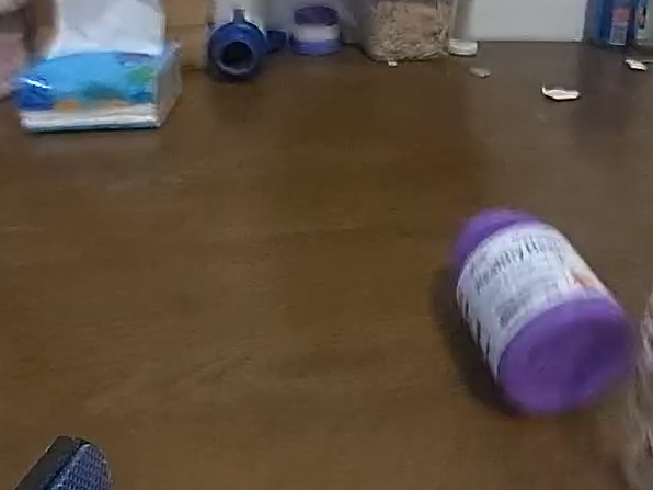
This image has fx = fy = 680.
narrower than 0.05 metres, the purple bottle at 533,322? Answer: No
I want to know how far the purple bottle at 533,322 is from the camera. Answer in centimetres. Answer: 26.6 centimetres
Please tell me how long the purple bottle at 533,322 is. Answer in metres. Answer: 0.103 metres
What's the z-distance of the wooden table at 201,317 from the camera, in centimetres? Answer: 34.8 centimetres
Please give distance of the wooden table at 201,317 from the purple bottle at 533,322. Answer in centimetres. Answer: 17.8 centimetres
